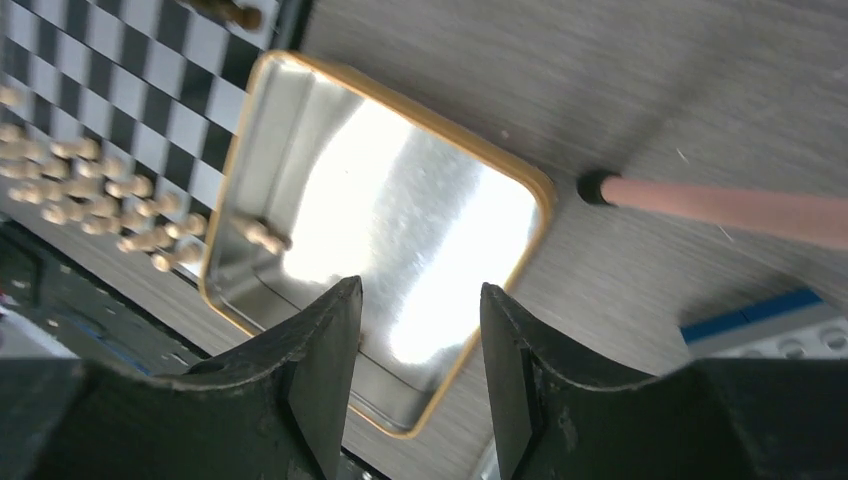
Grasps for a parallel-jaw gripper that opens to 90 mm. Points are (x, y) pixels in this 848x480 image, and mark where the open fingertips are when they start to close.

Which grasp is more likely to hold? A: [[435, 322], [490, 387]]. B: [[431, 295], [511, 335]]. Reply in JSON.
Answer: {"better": "A", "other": "off_balance"}

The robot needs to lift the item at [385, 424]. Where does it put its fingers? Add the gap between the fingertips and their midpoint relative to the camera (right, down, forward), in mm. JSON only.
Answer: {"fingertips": [[419, 380], [444, 419]], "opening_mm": 32, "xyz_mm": [4, 110, 300]}

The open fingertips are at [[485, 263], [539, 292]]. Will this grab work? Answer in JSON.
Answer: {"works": true}

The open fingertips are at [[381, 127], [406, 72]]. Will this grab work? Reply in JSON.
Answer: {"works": true}

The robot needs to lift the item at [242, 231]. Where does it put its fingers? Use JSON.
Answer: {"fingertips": [[370, 109], [381, 70]]}

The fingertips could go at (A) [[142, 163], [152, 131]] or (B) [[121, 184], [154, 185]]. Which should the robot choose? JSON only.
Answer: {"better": "B", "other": "misses"}

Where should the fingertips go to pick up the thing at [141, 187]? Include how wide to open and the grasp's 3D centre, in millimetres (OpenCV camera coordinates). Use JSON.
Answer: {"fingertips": [[132, 199], [142, 171]], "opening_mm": 30, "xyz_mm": [-236, -45, 350]}

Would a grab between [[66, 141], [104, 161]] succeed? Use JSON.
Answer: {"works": true}

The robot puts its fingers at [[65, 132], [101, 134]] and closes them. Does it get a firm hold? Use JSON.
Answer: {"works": false, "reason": "slips"}

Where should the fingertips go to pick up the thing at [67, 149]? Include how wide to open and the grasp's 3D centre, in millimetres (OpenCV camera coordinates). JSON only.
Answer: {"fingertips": [[84, 165], [87, 131]], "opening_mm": 31, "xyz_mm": [-287, -78, 360]}

